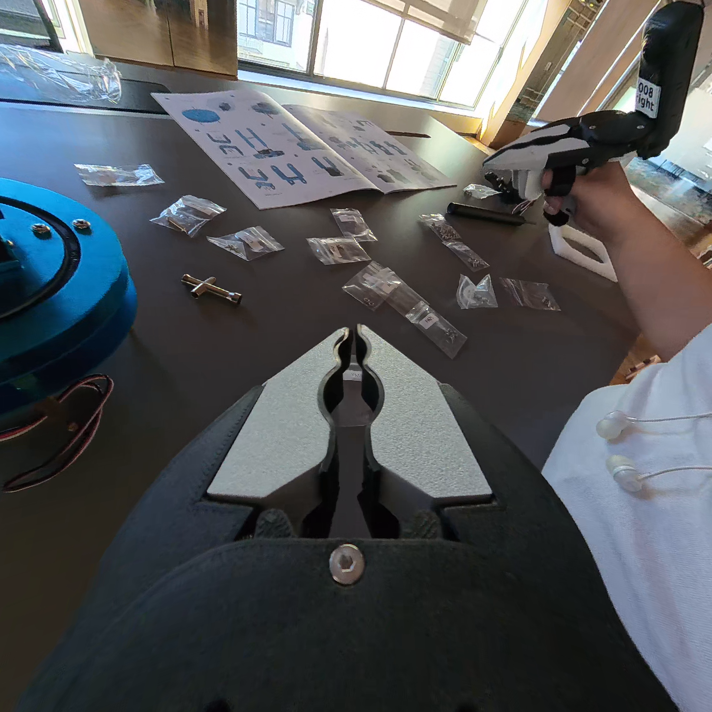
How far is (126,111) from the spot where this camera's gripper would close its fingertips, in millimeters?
460

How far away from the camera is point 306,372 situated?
10.1 centimetres

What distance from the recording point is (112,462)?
0.506 feet

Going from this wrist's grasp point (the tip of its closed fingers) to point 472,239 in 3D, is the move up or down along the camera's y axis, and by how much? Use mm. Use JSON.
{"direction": "up", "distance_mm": 158}

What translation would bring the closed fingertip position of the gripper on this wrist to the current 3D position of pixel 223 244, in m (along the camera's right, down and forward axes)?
(-0.121, -0.088, 0.122)

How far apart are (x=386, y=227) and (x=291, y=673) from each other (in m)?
0.409

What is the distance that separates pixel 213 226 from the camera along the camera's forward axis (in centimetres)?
28.9

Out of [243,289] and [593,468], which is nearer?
[593,468]

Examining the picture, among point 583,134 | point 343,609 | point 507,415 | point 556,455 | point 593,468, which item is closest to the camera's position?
point 343,609

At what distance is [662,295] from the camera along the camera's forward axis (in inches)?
13.17

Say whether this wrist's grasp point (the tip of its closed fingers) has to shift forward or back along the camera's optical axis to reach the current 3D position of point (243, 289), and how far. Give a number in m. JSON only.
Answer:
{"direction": "forward", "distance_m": 0.099}

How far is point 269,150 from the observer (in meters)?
0.408

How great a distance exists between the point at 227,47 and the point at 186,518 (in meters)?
3.372

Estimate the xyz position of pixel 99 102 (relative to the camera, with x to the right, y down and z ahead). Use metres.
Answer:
(-0.306, -0.303, 0.357)

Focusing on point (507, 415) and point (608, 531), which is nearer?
point (608, 531)

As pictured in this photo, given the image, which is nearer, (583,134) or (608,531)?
(608,531)

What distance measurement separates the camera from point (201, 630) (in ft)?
0.142

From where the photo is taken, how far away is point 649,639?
0.445 feet

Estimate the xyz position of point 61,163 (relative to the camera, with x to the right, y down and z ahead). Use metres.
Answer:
(-0.272, -0.178, 0.276)

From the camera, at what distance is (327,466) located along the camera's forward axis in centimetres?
7.2

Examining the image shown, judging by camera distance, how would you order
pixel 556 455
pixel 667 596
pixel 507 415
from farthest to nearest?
1. pixel 507 415
2. pixel 556 455
3. pixel 667 596

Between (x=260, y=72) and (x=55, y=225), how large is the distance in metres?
4.148

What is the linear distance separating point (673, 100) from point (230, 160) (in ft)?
1.552

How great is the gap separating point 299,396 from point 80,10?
120.23 inches

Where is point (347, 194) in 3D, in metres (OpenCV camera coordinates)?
(-0.012, -0.222, 0.410)

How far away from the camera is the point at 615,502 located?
172 millimetres

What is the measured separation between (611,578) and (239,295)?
0.288 metres
